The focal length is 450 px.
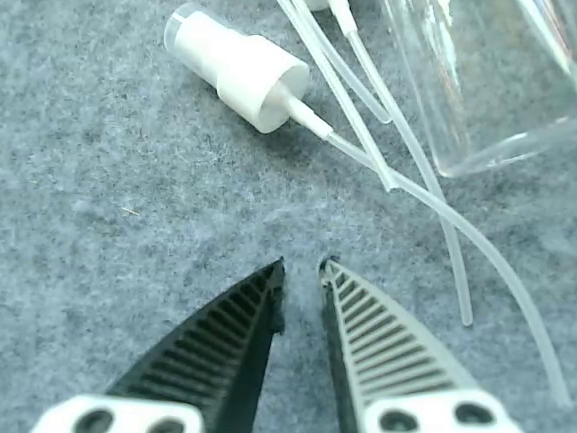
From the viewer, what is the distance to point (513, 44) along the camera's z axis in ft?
0.42

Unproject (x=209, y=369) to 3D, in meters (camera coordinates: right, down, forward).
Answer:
(-0.016, 0.031, 0.091)

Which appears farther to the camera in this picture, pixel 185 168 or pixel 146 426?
pixel 185 168

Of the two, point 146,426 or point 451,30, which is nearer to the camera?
point 146,426

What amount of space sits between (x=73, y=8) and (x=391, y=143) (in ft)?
0.39

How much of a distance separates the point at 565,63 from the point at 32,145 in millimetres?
172

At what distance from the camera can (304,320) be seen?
137mm

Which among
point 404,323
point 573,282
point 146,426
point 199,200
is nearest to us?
point 146,426

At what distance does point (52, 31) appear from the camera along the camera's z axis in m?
0.16

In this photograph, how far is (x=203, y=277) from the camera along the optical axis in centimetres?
14.4

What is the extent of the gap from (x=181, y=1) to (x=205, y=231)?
0.08 m

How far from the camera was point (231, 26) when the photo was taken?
14.6cm

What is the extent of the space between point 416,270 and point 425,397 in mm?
57

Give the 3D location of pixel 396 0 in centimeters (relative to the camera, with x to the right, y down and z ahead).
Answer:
(3.3, -6.6, 13.6)

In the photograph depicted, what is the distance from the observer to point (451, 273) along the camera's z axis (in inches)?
5.09

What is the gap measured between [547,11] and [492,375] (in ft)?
0.34

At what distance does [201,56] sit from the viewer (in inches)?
5.11

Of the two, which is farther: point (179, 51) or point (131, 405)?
point (179, 51)

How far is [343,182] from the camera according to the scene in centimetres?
13.7

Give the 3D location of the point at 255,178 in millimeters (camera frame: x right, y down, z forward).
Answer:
(-10, -12, 142)

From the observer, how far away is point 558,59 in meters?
0.13

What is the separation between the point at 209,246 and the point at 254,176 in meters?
0.03

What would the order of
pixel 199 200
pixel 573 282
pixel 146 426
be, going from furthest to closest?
1. pixel 199 200
2. pixel 573 282
3. pixel 146 426
